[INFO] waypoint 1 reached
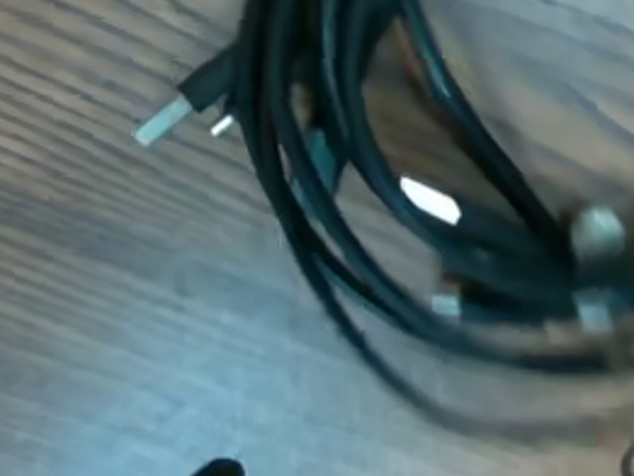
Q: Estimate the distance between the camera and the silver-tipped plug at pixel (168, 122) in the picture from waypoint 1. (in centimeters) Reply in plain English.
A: Approximately 18.6 cm.
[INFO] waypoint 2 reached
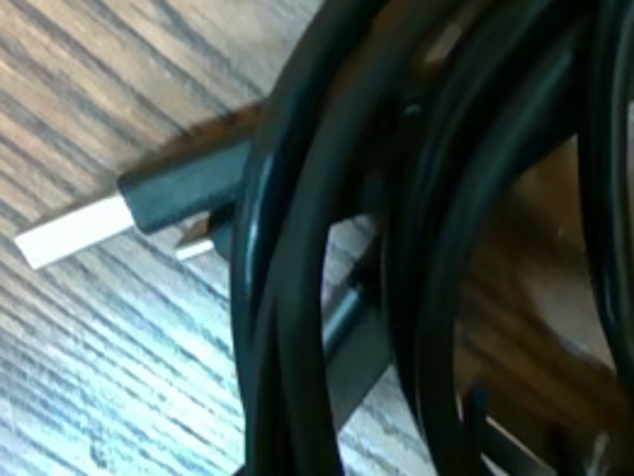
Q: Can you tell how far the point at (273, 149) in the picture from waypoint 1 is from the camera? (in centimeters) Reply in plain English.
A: It's 17.7 cm away.
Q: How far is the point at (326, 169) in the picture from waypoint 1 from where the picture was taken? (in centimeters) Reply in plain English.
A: About 18.0 cm from the camera.
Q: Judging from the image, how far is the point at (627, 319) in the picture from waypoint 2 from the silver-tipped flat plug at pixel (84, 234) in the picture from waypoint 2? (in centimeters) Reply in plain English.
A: roughly 7.1 cm
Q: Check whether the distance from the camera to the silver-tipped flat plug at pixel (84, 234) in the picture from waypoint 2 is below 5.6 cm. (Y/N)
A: N
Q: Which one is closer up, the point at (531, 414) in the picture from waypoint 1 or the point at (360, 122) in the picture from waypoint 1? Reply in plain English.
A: It's the point at (360, 122) in the picture from waypoint 1.
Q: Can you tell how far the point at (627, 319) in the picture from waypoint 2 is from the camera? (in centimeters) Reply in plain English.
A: That's 8.7 cm.
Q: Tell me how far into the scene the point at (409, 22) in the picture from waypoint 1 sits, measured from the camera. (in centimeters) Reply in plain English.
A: 16.5 cm or so.
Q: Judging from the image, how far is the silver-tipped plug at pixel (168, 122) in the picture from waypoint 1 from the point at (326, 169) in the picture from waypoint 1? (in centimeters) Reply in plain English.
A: Approximately 3.7 cm.
